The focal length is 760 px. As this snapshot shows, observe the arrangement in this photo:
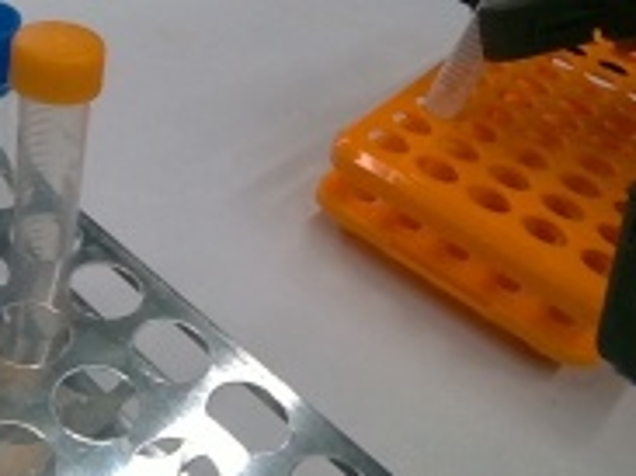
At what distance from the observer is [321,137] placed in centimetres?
39.9

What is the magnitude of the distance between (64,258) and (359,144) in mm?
158

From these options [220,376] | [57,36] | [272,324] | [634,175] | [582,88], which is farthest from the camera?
[582,88]

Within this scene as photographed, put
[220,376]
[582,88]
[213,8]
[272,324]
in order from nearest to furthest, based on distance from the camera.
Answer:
[220,376], [272,324], [582,88], [213,8]

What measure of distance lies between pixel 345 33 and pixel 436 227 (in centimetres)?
23.8

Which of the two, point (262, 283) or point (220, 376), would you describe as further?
point (262, 283)

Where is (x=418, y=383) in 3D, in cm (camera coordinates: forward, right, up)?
(29.4, 3.5, -5.3)

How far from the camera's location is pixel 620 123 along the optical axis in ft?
1.291

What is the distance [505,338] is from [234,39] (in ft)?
0.785

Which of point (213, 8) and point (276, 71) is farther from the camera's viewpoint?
point (213, 8)

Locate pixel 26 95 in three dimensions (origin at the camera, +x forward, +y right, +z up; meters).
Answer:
(0.154, -0.063, 0.031)

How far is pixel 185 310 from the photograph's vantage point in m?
0.185

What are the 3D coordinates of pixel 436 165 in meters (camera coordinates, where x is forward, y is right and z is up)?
(0.323, 0.046, 0.030)

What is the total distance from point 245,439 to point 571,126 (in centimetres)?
27.0

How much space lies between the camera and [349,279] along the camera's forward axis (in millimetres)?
323

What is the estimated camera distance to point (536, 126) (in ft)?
1.202

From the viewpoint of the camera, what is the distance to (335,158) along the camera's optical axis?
1.035 feet

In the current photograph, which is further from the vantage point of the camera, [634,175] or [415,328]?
[634,175]

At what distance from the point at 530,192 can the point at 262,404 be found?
185 mm

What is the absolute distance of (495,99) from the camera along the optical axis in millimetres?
376

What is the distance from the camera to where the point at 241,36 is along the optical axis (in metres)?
0.460

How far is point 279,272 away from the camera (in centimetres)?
31.4

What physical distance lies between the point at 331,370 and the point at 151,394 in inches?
5.07
